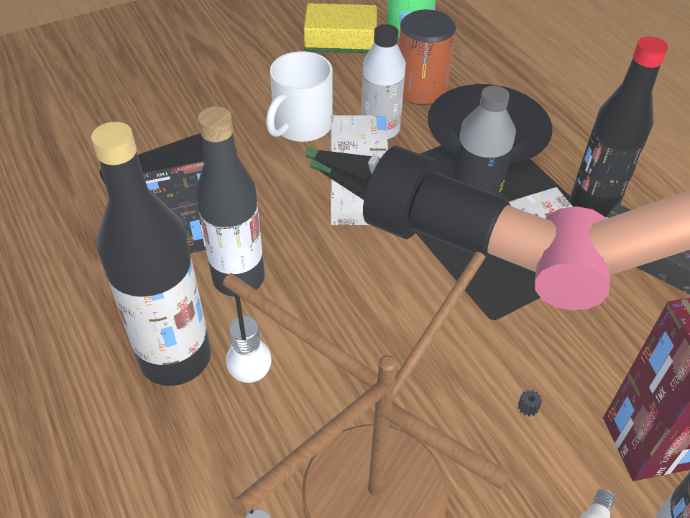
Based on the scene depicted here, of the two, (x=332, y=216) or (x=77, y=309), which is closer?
(x=77, y=309)

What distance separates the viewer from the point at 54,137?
1024 millimetres

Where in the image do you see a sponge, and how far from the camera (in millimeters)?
(339, 27), 1128 millimeters

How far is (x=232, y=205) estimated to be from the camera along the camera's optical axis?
0.749m

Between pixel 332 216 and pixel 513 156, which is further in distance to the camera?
pixel 513 156

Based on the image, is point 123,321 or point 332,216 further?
point 332,216

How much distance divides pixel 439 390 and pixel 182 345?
0.263 metres

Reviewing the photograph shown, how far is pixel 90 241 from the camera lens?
2.972ft

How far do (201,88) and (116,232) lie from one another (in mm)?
520

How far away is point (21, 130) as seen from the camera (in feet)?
3.385

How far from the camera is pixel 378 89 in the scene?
3.173ft

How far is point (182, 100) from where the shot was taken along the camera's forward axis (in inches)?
42.43

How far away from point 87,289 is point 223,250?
0.180 meters

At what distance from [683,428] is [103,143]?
1.724ft

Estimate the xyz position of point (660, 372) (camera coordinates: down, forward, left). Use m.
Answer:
(0.095, 0.643, -0.265)

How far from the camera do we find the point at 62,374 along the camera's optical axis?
0.788 metres

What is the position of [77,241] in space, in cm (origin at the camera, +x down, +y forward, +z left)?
(-2.1, 90.5, 31.7)

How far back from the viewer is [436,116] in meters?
1.041
